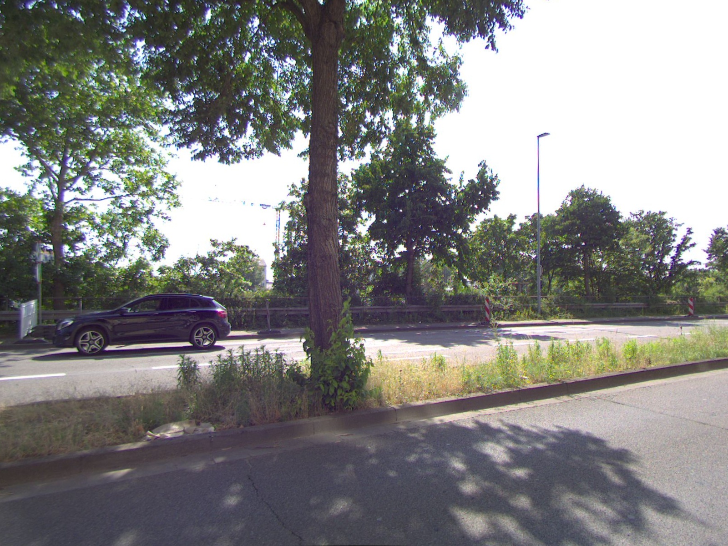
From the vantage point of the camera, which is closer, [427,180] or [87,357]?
[87,357]

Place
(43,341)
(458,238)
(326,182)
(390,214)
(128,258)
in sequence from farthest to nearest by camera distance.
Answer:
(458,238), (390,214), (128,258), (43,341), (326,182)

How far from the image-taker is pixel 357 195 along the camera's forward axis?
912 inches

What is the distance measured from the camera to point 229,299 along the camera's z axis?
503 inches

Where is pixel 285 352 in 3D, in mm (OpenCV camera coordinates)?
(-1754, 1711, 9976)

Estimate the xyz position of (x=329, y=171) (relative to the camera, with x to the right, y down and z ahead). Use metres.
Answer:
(-0.46, -1.30, 5.99)

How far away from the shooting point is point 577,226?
30191mm

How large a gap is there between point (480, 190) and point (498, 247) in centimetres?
1375

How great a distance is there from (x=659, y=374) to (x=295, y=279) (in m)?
16.6

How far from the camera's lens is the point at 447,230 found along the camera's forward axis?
2553 centimetres

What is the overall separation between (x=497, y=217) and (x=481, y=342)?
22.2 metres

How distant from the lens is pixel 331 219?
5947mm

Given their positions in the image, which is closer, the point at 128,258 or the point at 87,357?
the point at 87,357

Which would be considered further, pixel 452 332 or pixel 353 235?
pixel 353 235

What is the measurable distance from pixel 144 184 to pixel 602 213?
2627 cm

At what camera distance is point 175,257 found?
19536 millimetres

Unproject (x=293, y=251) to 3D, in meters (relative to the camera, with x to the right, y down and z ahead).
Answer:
(-3.56, -1.04, 22.72)

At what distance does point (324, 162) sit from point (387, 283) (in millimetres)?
18555

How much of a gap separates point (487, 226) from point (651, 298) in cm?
1208

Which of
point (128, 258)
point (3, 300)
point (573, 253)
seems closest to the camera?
point (3, 300)

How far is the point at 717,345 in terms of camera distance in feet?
31.4

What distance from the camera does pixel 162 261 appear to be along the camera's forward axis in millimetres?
18894

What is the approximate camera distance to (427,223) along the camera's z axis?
22286 millimetres
